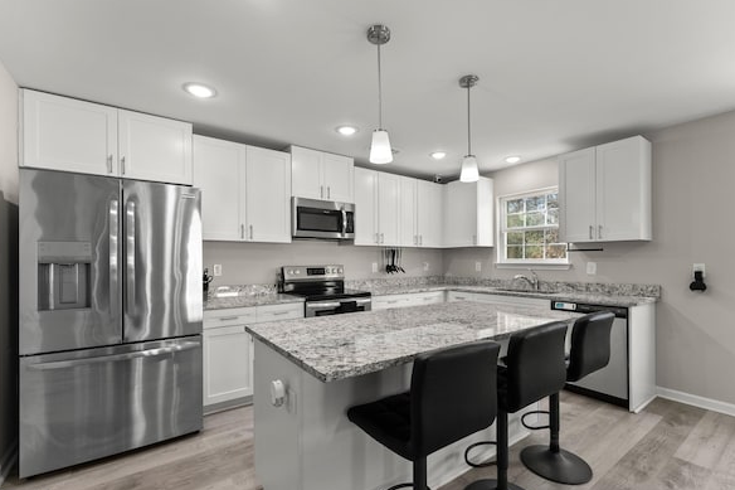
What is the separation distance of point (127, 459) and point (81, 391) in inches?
21.4

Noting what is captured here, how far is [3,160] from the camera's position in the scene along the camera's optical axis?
219 centimetres

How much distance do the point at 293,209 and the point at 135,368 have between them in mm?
1889

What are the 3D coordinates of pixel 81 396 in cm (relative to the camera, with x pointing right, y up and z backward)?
(-173, -92, -220)

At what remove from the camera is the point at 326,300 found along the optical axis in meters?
3.51

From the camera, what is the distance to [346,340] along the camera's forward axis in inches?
62.2

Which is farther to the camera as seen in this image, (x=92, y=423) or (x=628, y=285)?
(x=628, y=285)

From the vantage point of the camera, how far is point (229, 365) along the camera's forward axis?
9.91 feet

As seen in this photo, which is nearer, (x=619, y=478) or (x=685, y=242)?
(x=619, y=478)

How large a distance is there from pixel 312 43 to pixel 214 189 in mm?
1749

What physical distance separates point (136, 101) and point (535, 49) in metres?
2.69

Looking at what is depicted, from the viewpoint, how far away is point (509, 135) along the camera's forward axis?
3.41 m

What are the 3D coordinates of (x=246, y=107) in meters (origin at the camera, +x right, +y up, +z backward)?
(-0.94, 1.06, -2.81)

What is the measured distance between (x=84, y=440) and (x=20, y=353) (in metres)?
0.64

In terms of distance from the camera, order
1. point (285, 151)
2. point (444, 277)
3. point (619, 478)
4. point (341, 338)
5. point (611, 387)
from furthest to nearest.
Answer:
point (444, 277) > point (285, 151) > point (611, 387) > point (619, 478) > point (341, 338)

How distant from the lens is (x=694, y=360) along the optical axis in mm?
2991

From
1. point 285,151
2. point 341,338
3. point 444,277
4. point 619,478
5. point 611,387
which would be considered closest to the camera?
point 341,338

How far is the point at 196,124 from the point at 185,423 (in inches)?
94.1

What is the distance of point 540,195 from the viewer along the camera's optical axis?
14.1ft

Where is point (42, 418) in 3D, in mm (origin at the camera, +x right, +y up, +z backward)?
(-1885, -1008, -2110)

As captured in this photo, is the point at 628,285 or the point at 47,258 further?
the point at 628,285

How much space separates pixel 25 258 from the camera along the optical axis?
6.82ft

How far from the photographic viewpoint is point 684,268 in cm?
307
